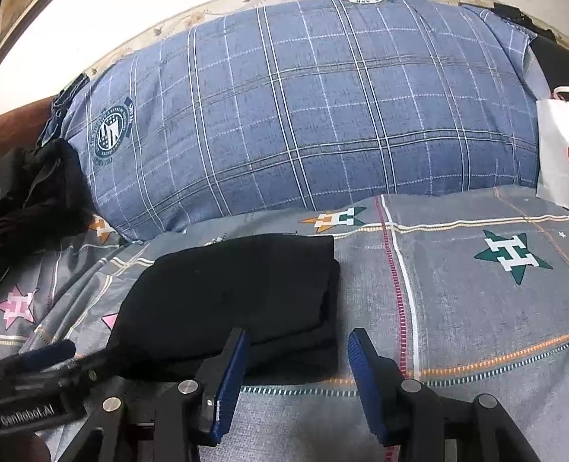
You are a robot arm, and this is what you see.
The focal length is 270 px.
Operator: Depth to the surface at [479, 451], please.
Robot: about 3.6 cm
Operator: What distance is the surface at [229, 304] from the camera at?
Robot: about 19.0 cm
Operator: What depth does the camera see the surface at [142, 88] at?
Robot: about 46.0 cm
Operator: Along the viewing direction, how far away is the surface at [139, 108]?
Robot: about 46.5 cm
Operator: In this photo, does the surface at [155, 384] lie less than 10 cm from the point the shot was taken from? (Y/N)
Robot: N
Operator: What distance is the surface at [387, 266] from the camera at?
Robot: about 25.8 cm
